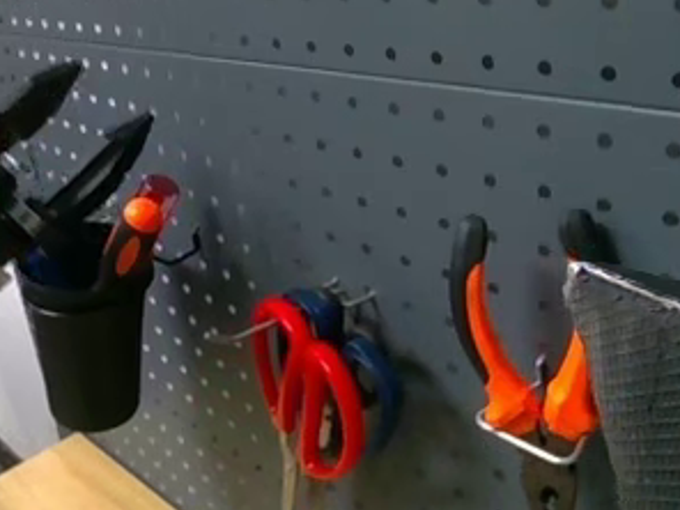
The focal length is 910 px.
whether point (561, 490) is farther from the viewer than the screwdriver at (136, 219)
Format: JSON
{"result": false}
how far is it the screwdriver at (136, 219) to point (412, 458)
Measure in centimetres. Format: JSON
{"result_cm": 19.1}
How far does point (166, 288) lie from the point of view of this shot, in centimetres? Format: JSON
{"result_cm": 60.5}
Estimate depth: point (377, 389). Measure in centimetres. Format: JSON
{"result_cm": 41.4}
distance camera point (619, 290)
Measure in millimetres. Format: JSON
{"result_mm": 99}
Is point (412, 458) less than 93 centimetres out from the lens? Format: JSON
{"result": true}
